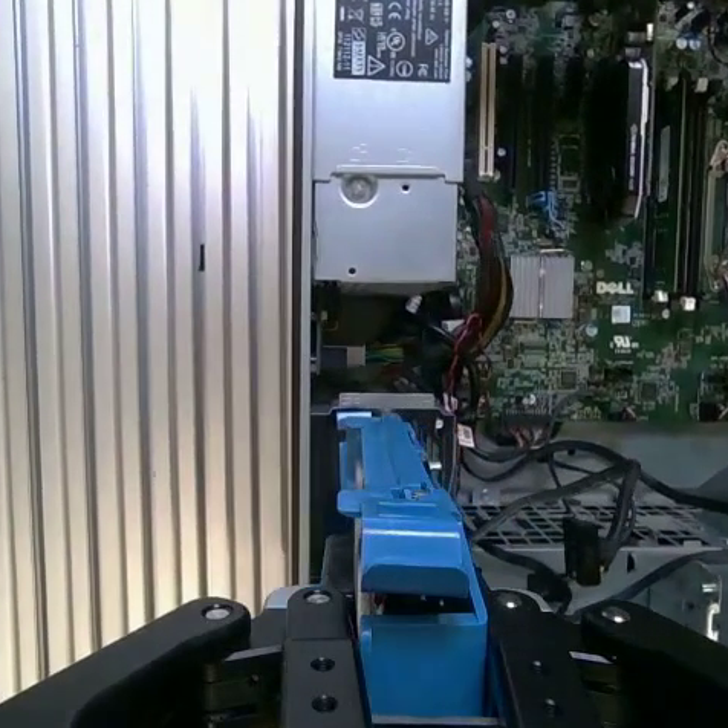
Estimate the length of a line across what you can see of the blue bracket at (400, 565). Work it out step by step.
Physical size: about 1.9 cm
Edge pixels: (359, 572), (469, 555)
Size in the image = sqrt((469 - 359)^2 + (572 - 555)^2) = 111 px
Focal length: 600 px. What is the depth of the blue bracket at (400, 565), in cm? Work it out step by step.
Distance = focal length * physical size / size in the image = 600 * 1.9 / 111 = 10.3 cm
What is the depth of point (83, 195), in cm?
42.4
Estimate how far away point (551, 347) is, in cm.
41.5
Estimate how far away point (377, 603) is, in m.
0.100
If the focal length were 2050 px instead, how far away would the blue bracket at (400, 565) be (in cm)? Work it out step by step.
Distance = focal length * physical size / size in the image = 2050 * 1.9 / 111 = 35.1 cm
